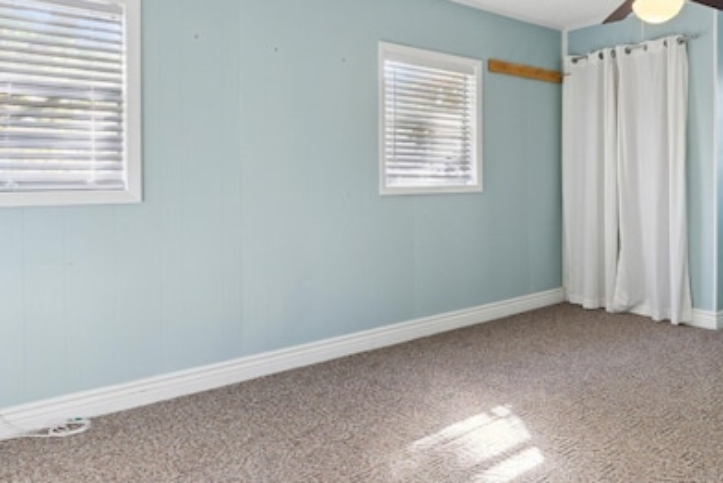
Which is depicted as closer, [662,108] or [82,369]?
[82,369]

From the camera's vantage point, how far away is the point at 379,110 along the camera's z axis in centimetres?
405

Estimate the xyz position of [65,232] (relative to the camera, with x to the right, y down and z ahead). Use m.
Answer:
(-1.39, -0.06, 3.08)

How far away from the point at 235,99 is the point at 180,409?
5.52 ft

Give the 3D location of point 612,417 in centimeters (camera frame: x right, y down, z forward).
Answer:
(124, 86, 287)

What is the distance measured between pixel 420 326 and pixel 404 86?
1.75 meters

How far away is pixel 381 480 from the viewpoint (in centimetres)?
244

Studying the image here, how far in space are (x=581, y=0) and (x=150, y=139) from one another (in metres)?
3.22

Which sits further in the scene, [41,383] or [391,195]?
[391,195]

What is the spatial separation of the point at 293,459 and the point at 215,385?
41.6 inches

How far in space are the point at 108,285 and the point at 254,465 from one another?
48.4 inches

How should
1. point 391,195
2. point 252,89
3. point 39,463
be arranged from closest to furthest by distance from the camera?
point 39,463 < point 252,89 < point 391,195

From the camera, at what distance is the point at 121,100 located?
317 centimetres

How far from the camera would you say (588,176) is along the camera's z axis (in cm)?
494

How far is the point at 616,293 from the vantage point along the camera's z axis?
15.8 ft

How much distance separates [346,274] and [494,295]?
4.85 ft

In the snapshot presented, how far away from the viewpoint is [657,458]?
8.04 feet

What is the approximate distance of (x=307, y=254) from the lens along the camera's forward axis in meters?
3.84

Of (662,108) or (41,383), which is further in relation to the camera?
(662,108)

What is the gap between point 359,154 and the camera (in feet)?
13.1

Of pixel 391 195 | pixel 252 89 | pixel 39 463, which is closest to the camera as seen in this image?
pixel 39 463

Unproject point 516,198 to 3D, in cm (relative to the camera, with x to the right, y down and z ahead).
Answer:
(133, -36, 494)

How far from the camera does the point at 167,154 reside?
331 centimetres
